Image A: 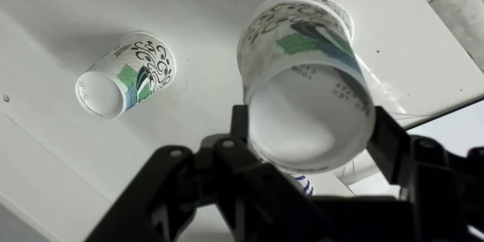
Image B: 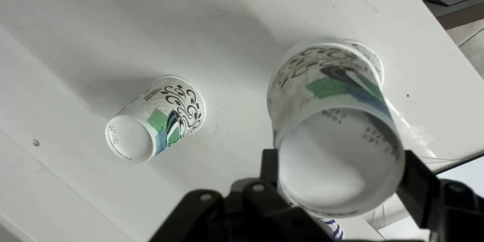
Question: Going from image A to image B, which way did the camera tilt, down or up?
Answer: Up

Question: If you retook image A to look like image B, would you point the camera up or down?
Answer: Up

